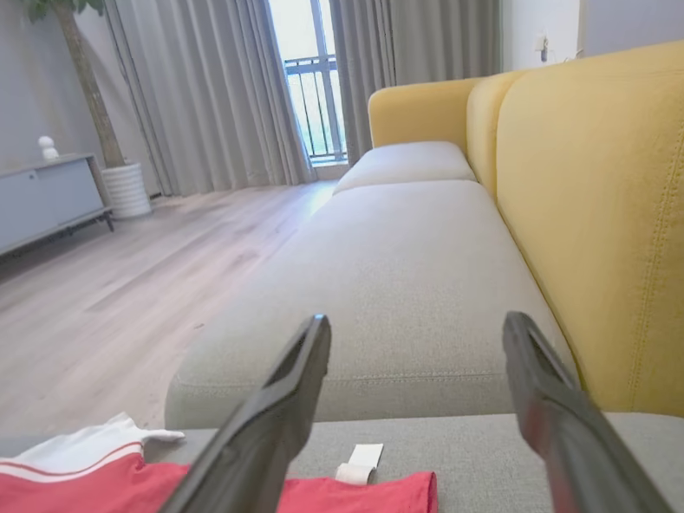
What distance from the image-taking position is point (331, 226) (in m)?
1.078

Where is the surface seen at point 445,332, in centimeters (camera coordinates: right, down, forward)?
(13.9, 10.2, 55.8)

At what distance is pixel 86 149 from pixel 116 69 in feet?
2.624

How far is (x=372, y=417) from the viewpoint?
0.520m

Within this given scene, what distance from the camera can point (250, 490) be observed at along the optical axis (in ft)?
0.224

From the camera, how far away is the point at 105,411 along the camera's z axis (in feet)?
3.777

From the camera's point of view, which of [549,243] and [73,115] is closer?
[549,243]

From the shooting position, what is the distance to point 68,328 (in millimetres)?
1681

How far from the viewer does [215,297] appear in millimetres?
1744

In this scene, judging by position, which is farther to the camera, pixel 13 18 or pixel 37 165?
pixel 13 18

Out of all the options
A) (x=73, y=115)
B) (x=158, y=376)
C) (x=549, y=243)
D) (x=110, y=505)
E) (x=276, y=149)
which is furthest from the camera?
(x=276, y=149)

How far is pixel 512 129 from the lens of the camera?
1.098 metres

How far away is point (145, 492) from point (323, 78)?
3.689m

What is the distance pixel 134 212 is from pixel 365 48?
2.072m

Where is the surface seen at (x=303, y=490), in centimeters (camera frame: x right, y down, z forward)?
(-3.0, 18.2, 32.4)

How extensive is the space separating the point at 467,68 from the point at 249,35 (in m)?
1.680

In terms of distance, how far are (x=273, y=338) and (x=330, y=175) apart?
10.762ft

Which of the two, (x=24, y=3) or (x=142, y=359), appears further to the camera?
(x=24, y=3)

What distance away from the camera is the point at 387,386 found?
1.715 ft

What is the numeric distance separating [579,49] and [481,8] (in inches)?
78.29

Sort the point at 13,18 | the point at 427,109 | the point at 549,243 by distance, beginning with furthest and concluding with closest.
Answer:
the point at 13,18
the point at 427,109
the point at 549,243

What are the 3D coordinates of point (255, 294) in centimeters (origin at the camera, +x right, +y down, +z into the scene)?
(-14.8, 6.7, 77.2)

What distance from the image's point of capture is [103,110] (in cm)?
322.7
